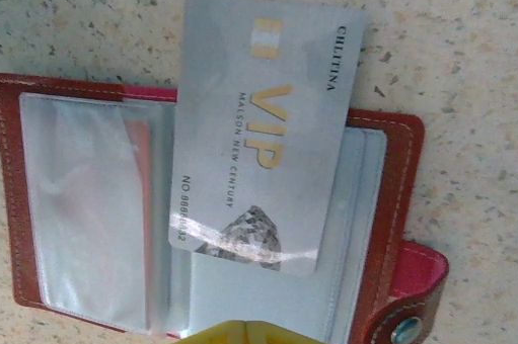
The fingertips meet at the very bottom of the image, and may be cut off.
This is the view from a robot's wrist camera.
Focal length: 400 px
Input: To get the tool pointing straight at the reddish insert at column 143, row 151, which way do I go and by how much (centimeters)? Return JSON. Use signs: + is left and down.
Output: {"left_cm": 3.5, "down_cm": -2.4}
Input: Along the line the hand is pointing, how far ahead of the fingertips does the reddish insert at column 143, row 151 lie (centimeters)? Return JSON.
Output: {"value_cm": 6.3}
